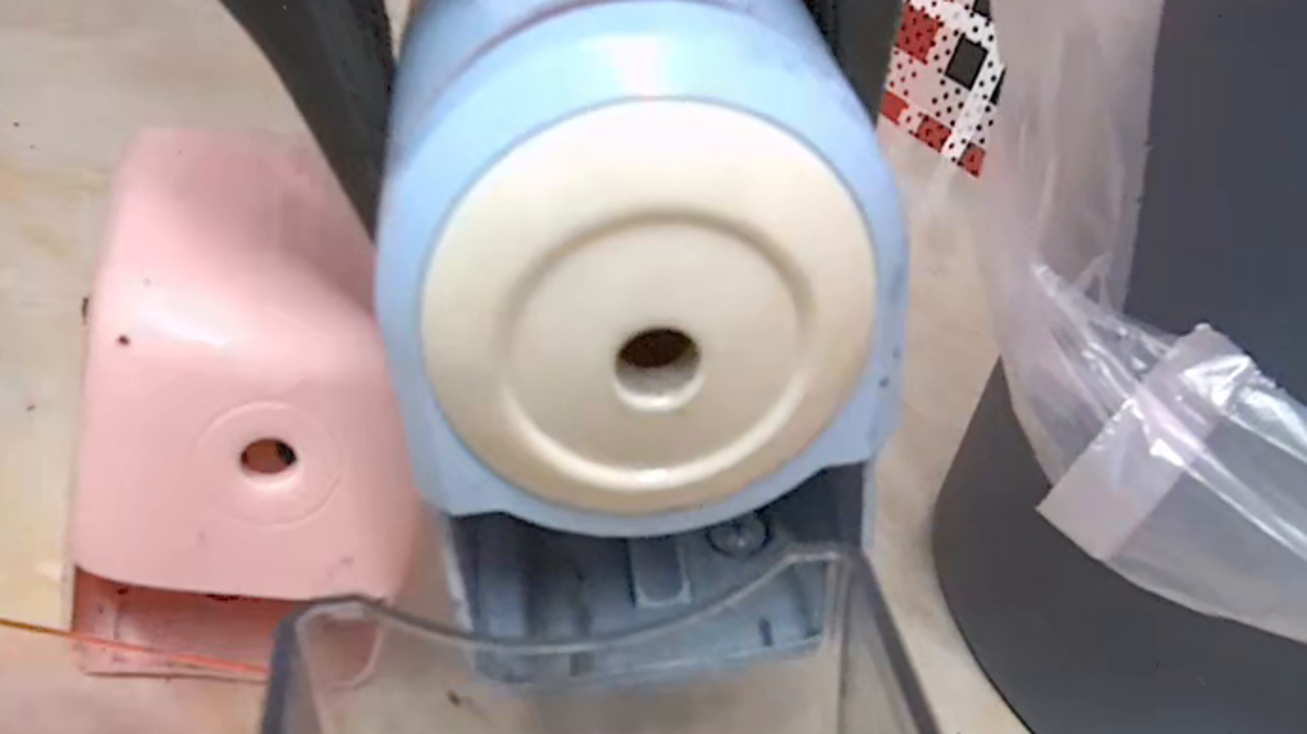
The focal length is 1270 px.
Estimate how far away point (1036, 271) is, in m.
0.24
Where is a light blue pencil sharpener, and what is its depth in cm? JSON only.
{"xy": [645, 200], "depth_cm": 11.8}
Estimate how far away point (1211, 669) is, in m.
0.27
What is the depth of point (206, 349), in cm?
18.8
